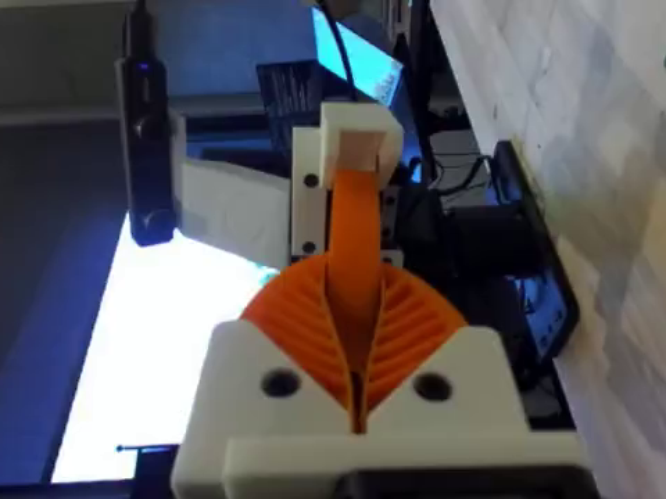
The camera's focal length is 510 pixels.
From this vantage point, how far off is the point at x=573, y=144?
In this image, the depth of the point at x=573, y=144 is roughly 36.0cm.

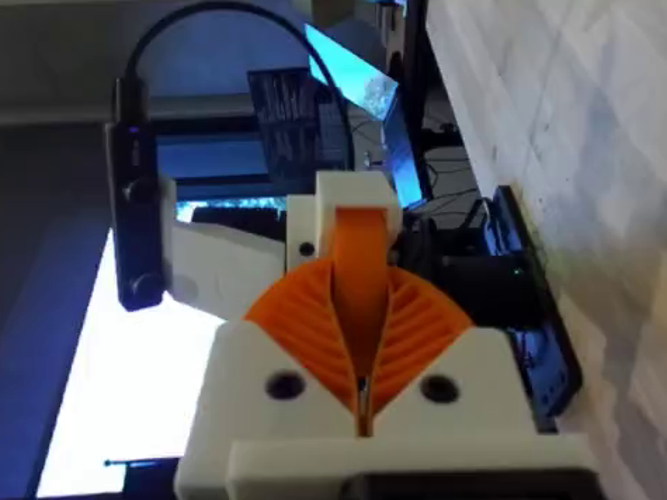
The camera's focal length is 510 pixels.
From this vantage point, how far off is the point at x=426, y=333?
In this image, the depth of the point at x=426, y=333 is roughly 13.6cm.

